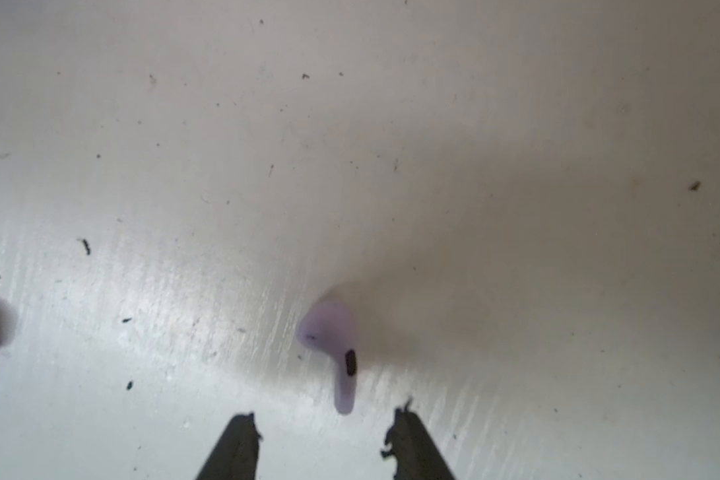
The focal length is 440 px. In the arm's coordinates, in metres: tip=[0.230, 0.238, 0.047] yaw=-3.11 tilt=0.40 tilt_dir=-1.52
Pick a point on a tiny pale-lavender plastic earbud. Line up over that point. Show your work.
Tiny pale-lavender plastic earbud: at (327, 328)
Spot straight below the gripper: (318, 357)
Error right in the picture ~ 0.002 m
Error up in the picture ~ 0.011 m
Picture right, in the arm's axes = (cos(yaw), sin(yaw)) = (cos(-3.11), sin(-3.11)) = (-1.000, -0.032)
Picture up, in the arm's axes = (-sin(yaw), cos(yaw)) = (0.032, -1.000)
Move = error right * picture right + error up * picture up = 0.002 * (-1.000, -0.032) + 0.011 * (0.032, -1.000) = (-0.002, -0.011) m
Target = tip + move = (0.230, 0.238) + (-0.002, -0.011) = (0.228, 0.227) m
Distance to move = sqrt((-0.002)**2 + (-0.011)**2) = 0.011 m
Already lined up (within 0.02 m)? 0.011 < 0.02, so yes
